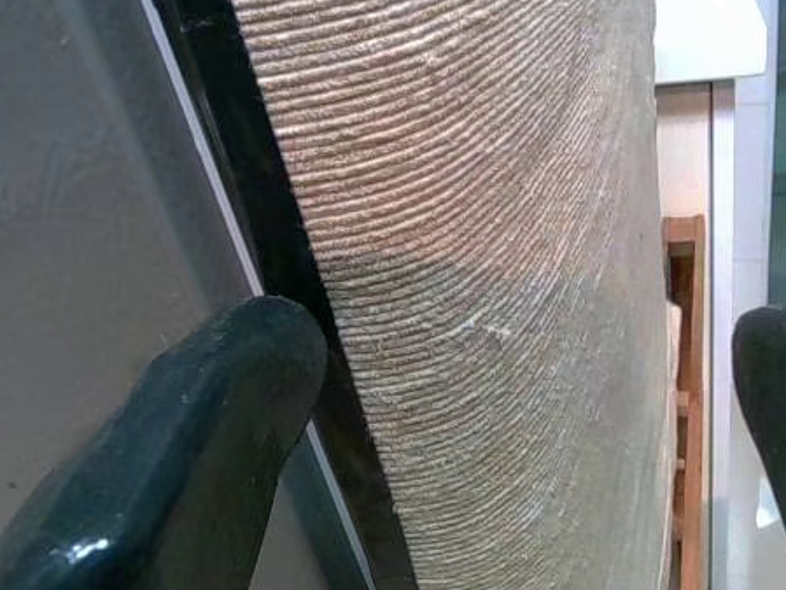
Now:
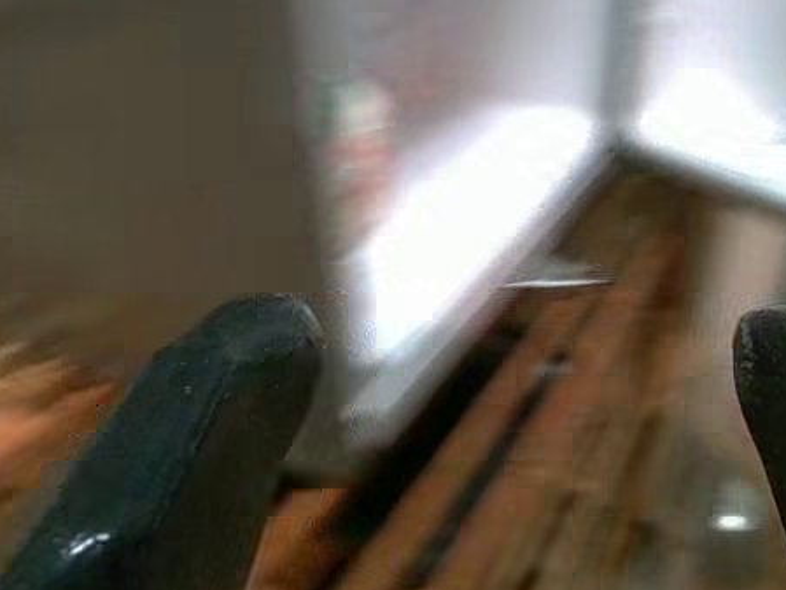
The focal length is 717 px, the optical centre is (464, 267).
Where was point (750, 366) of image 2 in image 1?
on the gripper
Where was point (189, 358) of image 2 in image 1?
on the gripper
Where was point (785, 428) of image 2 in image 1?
on the gripper
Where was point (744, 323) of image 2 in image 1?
on the gripper
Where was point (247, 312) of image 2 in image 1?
on the gripper
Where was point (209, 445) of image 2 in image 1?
on the gripper
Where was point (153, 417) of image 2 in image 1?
on the gripper
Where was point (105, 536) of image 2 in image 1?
on the gripper
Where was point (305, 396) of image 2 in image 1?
on the gripper
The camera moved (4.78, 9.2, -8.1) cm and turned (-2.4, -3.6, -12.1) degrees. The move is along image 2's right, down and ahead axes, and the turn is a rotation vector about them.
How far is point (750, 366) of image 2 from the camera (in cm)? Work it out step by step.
Same point in image 1: it moves with the camera, so can't triangulate
Depth by eye ≈ 9.8 cm
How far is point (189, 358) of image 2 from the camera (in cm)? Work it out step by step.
Same point in image 1: it moves with the camera, so can't triangulate
Depth by eye ≈ 7.5 cm
